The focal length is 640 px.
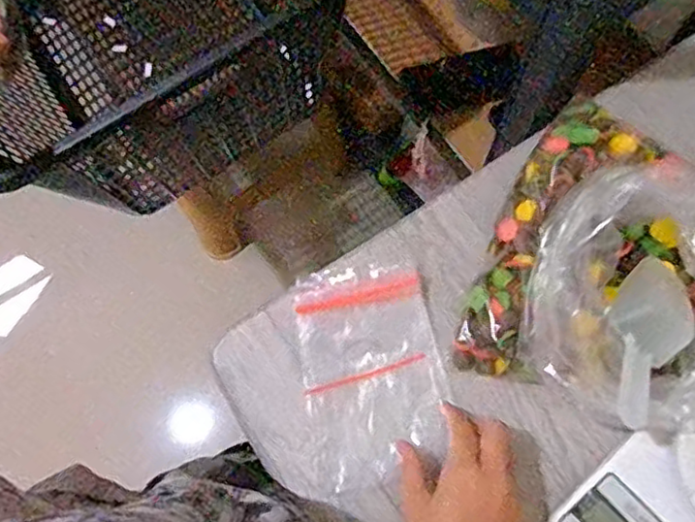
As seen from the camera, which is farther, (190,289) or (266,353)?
(190,289)

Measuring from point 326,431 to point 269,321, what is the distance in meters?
0.10

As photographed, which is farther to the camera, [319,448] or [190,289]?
[190,289]

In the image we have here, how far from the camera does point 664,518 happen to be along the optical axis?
17.34 inches

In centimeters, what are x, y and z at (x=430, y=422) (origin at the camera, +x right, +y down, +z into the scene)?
(6.3, 12.2, 48.5)

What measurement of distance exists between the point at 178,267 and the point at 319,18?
0.52 m

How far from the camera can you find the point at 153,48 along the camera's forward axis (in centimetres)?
98.5

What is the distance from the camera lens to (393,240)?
0.53 m

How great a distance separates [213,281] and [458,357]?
2.698ft

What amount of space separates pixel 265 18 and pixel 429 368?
73.7 cm

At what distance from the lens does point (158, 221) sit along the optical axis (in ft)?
3.85

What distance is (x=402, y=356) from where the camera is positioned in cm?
50.0

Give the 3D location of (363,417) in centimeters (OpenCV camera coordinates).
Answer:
(1.2, 12.0, 49.2)

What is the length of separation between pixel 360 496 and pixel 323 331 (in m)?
0.12

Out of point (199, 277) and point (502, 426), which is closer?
point (502, 426)

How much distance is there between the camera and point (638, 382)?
408mm

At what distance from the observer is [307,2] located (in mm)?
1014

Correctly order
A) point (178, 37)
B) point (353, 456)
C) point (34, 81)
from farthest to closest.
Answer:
point (178, 37) → point (34, 81) → point (353, 456)

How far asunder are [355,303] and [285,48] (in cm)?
66.0

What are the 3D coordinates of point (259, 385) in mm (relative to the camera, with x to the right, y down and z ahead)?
(-69, 97, 503)

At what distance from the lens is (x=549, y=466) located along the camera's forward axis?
0.48 meters

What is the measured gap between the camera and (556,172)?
0.48m

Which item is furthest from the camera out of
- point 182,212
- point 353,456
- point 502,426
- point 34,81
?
point 182,212
